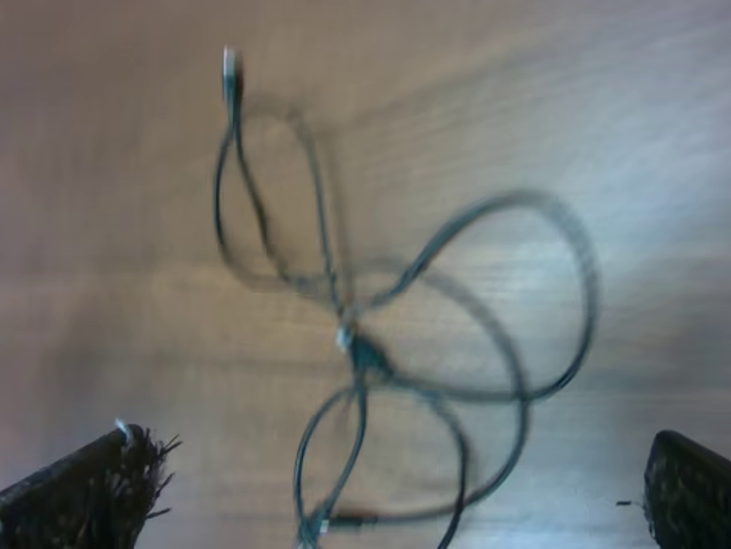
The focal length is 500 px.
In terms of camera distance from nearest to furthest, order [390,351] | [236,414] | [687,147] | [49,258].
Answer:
[687,147] → [390,351] → [236,414] → [49,258]

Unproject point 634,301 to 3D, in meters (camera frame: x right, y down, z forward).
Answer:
(0.150, 0.015, 0.262)

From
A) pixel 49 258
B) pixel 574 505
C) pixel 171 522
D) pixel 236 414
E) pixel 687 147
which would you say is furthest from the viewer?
pixel 49 258

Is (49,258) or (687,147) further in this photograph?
(49,258)

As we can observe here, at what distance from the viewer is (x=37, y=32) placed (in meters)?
0.523

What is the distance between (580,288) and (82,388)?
0.472 metres

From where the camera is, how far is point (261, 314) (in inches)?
15.48

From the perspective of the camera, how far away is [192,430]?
43.5 centimetres

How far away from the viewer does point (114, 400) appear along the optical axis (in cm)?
48.4

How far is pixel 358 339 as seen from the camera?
13.81 inches

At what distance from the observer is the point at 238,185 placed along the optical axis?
0.400m

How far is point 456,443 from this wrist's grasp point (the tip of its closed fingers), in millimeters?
241

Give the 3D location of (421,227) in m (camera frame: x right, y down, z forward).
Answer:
(0.037, -0.031, 0.324)

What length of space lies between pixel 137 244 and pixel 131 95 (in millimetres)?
133

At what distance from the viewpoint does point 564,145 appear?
0.911ft

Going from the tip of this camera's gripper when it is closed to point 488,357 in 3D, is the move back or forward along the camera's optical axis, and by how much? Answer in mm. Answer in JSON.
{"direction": "forward", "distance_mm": 211}

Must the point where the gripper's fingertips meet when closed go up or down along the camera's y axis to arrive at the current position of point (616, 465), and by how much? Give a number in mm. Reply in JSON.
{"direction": "down", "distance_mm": 75}

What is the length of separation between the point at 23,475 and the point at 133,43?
46.4cm

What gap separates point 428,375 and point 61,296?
39.5 centimetres

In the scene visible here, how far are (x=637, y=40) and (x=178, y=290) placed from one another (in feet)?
1.257

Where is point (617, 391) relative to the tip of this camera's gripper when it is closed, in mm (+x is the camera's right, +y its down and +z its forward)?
(135, 32, 174)

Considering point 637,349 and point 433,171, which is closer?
point 637,349

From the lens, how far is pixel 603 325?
0.271 meters

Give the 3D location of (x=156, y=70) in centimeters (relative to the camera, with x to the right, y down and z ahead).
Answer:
(-17.9, -17.6, 44.1)

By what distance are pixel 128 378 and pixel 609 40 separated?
1.539 ft

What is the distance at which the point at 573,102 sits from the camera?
275 mm

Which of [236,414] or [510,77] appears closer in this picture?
[510,77]
